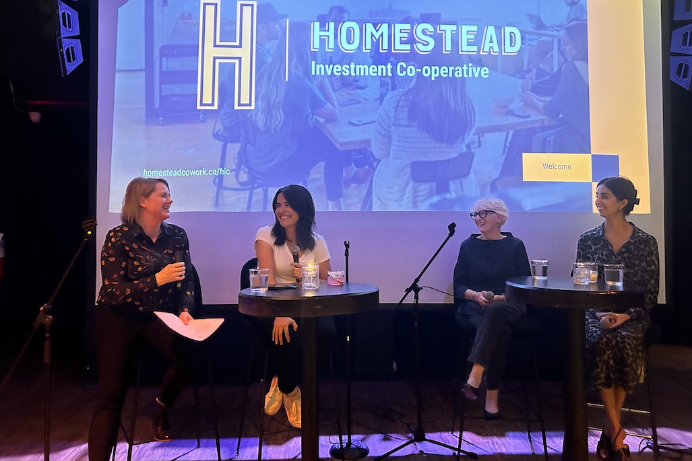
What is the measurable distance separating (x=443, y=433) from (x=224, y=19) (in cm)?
312

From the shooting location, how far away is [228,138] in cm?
332

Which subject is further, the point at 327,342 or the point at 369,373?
the point at 369,373

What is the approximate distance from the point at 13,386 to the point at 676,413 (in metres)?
4.70

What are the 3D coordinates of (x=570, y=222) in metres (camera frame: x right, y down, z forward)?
(1.64, -0.06, 3.38)

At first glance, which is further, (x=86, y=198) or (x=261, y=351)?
(x=86, y=198)

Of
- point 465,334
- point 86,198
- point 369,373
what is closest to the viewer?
point 465,334

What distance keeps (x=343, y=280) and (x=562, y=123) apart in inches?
83.7

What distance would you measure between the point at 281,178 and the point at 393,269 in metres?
1.04

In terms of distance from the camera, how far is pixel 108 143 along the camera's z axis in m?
3.34

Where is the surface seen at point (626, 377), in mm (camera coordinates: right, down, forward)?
(1414, 744, 2334)

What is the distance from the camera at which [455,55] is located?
3.38 metres

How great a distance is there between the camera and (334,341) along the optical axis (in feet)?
8.73

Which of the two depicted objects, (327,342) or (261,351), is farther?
(261,351)

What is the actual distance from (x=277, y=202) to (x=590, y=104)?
7.86ft

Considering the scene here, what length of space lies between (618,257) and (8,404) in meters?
4.00

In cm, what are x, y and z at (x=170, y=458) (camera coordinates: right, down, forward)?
(-89, 116, 237)

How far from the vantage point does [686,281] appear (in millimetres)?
4829

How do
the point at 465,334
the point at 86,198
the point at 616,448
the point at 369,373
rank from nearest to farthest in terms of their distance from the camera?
the point at 616,448 → the point at 465,334 → the point at 369,373 → the point at 86,198

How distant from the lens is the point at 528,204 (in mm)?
3358

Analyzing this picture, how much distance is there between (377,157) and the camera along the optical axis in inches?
131

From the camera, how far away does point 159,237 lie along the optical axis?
241 centimetres

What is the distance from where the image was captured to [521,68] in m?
3.39
